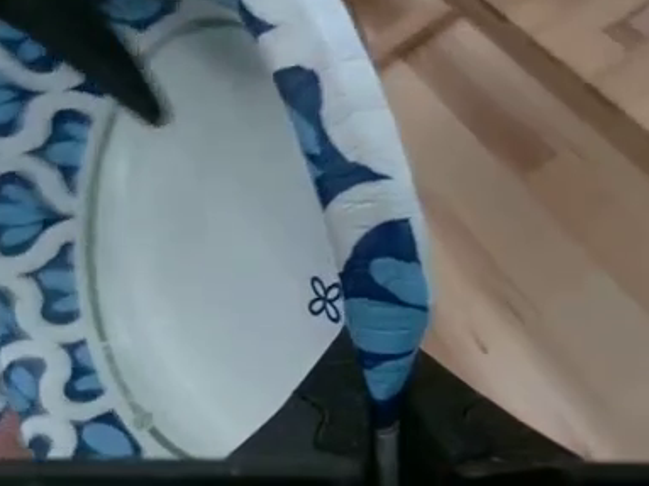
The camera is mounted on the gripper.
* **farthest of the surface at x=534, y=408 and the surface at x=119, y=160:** the surface at x=534, y=408
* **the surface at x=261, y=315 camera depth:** 15 cm
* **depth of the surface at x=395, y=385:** 8 cm
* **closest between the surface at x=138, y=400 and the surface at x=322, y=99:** the surface at x=322, y=99
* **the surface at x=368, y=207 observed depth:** 7 cm
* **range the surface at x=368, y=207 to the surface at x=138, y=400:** 12 cm
